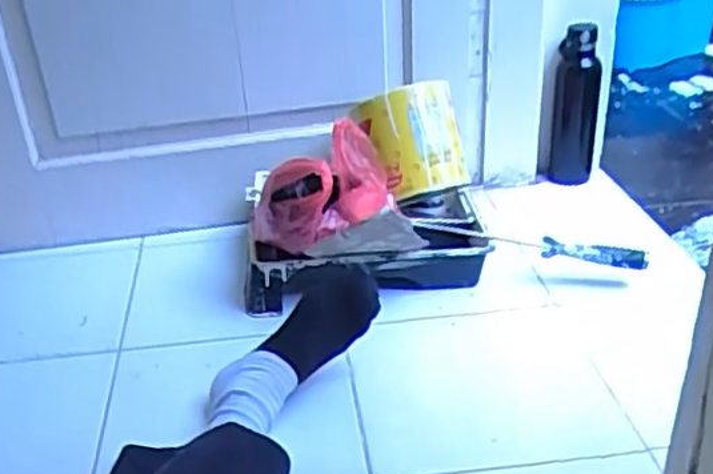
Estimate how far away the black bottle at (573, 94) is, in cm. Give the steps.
Opposite edges: (583, 23), (567, 185)
Physical size ≈ 27.7 cm
Apparent size = sqrt((583 - 567)^2 + (185 - 23)^2) = 163 px
Focal length ≈ 820 px
Depth = focal length * physical size / apparent size = 820 * 27.7 / 163 = 139.3 cm
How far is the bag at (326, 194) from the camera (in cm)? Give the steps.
Opposite edges: (255, 239), (377, 152)
Physical size ≈ 19.8 cm
Apparent size = sqrt((377 - 255)^2 + (239 - 152)^2) = 150 px
Depth = focal length * physical size / apparent size = 820 * 19.8 / 150 = 108.2 cm
